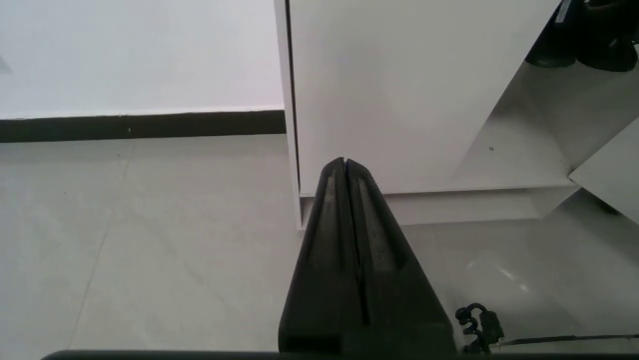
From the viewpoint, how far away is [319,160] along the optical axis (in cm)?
36.5

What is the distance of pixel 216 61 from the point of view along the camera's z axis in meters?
0.49

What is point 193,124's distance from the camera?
0.58 metres

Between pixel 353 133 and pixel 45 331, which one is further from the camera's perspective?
pixel 45 331

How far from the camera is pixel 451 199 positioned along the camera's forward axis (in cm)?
53.1

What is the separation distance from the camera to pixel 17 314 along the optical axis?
0.45 metres

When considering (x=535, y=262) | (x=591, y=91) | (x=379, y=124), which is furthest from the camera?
(x=535, y=262)

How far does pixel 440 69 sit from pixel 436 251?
31.6cm

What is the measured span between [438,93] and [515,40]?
7.0cm

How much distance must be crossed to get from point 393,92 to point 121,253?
457 millimetres

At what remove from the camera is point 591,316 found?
1.510 ft

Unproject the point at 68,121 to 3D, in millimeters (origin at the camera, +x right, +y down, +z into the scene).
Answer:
(-427, -108, 556)

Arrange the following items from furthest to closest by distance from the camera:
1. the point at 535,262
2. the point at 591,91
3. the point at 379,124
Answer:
the point at 535,262 → the point at 591,91 → the point at 379,124

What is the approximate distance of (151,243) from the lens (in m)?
0.50

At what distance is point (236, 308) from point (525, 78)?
57.5 centimetres

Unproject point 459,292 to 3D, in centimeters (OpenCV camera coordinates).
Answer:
(20.9, 15.8, 47.4)

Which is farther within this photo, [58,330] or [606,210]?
[606,210]

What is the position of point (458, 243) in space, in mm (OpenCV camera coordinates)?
(224, 93, 514)

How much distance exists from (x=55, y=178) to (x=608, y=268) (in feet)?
3.00

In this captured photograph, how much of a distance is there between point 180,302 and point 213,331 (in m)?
0.06

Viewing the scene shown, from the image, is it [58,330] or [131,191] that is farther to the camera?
[131,191]

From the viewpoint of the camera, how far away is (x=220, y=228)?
0.52 meters

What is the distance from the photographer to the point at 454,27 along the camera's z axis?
24.7 centimetres
